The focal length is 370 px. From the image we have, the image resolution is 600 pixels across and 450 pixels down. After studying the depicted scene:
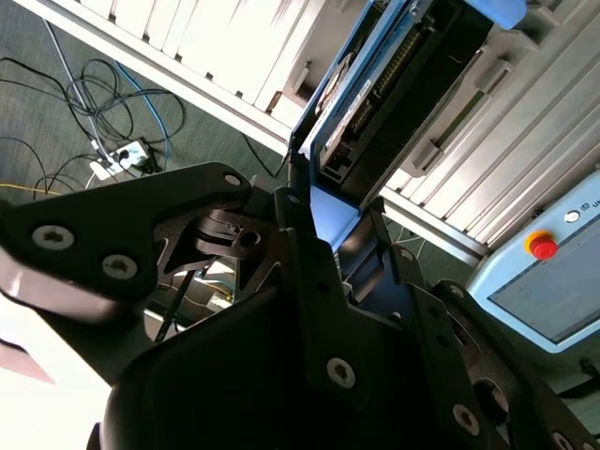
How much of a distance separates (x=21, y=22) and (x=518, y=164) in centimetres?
145.3

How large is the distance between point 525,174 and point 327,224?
1.418 ft

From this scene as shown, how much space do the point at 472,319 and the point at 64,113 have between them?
1534 mm

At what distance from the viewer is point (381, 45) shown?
13.4cm

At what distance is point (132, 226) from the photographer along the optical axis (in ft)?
0.26

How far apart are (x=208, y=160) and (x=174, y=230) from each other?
1.33 m

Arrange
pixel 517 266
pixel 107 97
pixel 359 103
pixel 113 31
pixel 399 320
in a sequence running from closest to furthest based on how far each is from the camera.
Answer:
pixel 399 320 → pixel 359 103 → pixel 113 31 → pixel 517 266 → pixel 107 97

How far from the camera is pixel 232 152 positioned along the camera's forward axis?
4.408ft

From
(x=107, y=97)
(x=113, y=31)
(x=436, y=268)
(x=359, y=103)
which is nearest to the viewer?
(x=359, y=103)

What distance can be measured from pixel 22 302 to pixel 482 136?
48.7cm

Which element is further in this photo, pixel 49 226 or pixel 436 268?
pixel 436 268

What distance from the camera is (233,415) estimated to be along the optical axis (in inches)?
2.33

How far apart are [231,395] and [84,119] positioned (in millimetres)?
1502

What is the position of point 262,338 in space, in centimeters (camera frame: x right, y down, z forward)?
(-0.7, 2.3, 7.4)

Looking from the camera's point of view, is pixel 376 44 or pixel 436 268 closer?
pixel 376 44

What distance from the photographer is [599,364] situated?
5.880 feet

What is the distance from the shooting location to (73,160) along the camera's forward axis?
54.76 inches

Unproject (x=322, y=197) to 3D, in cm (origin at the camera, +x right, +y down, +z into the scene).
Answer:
(0.9, -1.0, 14.4)

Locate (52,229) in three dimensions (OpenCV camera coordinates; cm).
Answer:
(-4.6, 0.1, 6.9)

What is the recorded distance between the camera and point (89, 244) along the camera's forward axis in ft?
0.23

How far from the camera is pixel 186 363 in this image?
0.205 feet

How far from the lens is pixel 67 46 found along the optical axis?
118.6 centimetres

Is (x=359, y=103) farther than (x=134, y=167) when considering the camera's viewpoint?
No
